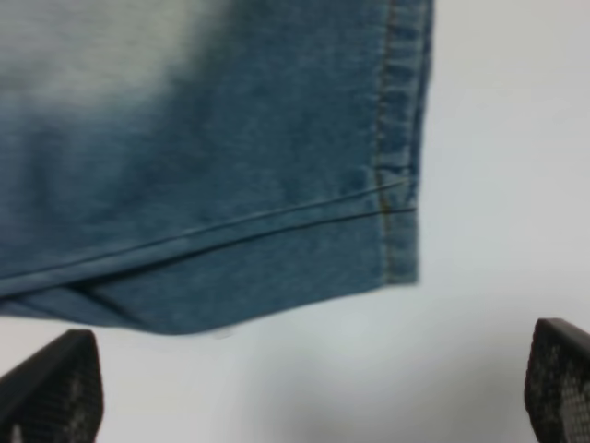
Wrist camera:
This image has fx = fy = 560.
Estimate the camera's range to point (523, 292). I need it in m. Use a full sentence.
From the viewpoint of this photo, point (523, 292) is 0.307 metres away.
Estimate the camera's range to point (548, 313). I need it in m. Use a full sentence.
From the viewpoint of this photo, point (548, 313) is 0.312 metres away.
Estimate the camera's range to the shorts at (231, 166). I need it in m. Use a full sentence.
From the viewpoint of this photo, the shorts at (231, 166) is 0.247 metres away.
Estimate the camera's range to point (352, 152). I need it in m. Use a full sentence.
From the viewpoint of this photo, point (352, 152) is 0.262 metres away.
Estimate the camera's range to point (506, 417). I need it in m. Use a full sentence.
From the viewpoint of this photo, point (506, 417) is 0.317 metres away.
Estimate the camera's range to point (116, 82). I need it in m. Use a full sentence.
From the viewpoint of this photo, point (116, 82) is 0.241 metres away.
